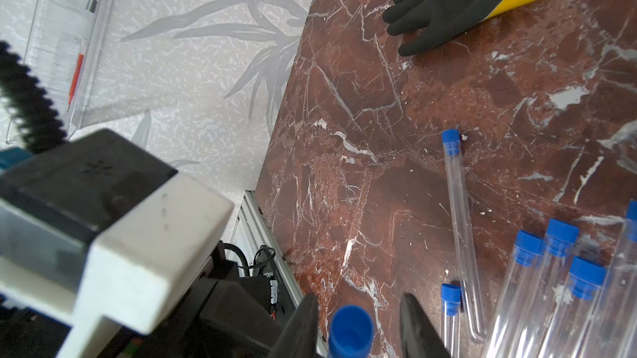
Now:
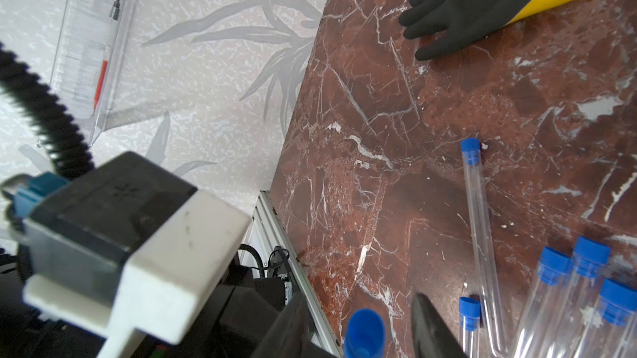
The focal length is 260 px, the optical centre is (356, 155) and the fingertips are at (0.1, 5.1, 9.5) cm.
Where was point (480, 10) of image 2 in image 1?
[459, 6]
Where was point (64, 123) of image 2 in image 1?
[35, 96]
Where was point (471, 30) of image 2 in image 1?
[451, 26]
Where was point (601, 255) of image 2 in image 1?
[570, 235]
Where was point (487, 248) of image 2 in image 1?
[467, 235]
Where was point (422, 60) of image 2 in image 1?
[405, 56]
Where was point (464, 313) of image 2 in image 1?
[445, 298]
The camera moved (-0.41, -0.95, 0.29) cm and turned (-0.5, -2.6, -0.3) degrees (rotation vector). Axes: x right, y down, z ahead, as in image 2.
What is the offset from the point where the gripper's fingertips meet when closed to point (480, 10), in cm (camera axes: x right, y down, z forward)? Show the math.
Same point in image 1: (459, 6)
Lens distortion: small
Corrected for the turn = (459, 6) rotated by (0.5, 2.6, 0.3) degrees = (474, 1)
Shift in y = 1 - 10 = -9 px, too small to triangulate
Depth by eye: about 23.3 cm
Right of the camera: about 11.2 cm
Down from the camera: about -12.2 cm
From the fingertips = (right, down, depth) - fingertips = (11.2, -12.2, 23.3) - (0.1, 5.1, 9.5) = (11.1, -17.3, 13.8) cm
Between the fingers? no
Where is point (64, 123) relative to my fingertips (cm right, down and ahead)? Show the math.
Same point in image 1: (35, 96)
Lens distortion: small, but non-square pixels can throw off triangulation
Depth by eye: about 8.4 cm
Right of the camera = (x - centre x) * depth / focal length = (64 - 356) * 8.4 / 260 = -9.4 cm
Down from the camera = (y - centre y) * depth / focal length = (123 - 155) * 8.4 / 260 = -1.0 cm
From the fingertips = (right, down, depth) - fingertips = (-9.4, -1.0, 8.4) - (0.1, 5.1, 9.5) = (-9.5, -6.1, -1.1) cm
Between the fingers? no
